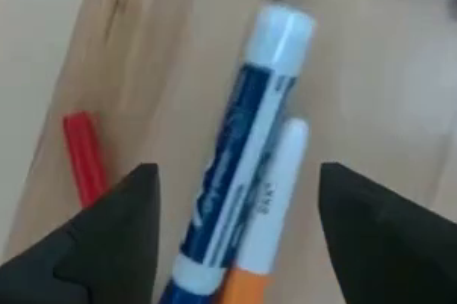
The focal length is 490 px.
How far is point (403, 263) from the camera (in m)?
0.072
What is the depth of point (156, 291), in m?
0.167
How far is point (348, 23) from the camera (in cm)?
15.9
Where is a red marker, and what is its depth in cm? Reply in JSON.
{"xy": [77, 123], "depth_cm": 16.8}
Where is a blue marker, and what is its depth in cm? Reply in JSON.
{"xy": [283, 32], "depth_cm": 14.7}
